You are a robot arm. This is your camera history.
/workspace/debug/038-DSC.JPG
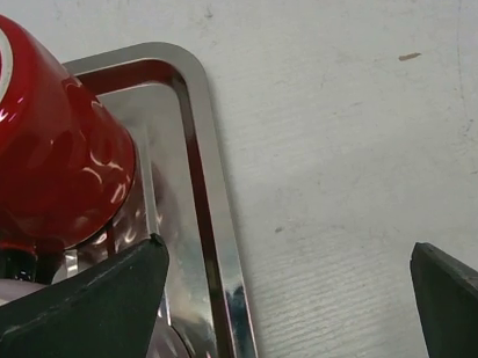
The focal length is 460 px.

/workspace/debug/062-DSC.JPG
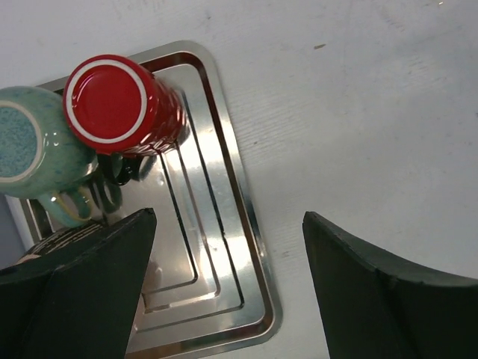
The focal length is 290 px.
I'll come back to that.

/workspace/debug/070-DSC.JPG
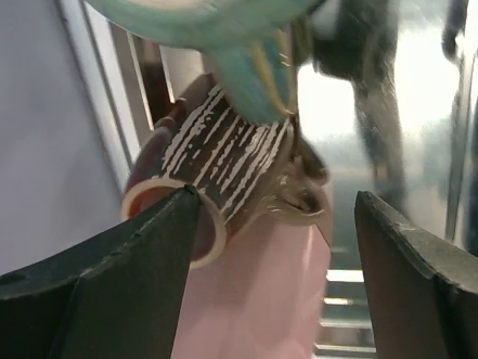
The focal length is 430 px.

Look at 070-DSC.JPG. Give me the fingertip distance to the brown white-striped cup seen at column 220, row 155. It measures 3.4 cm.
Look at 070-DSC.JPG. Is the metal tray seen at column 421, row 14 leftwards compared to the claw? No.
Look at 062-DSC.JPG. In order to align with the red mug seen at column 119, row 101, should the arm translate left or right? Easy: left.
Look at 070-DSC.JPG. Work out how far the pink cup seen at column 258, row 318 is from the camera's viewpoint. Depth: 18.0 cm.
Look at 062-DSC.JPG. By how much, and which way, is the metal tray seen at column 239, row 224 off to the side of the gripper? It comes to 0.6 cm right.
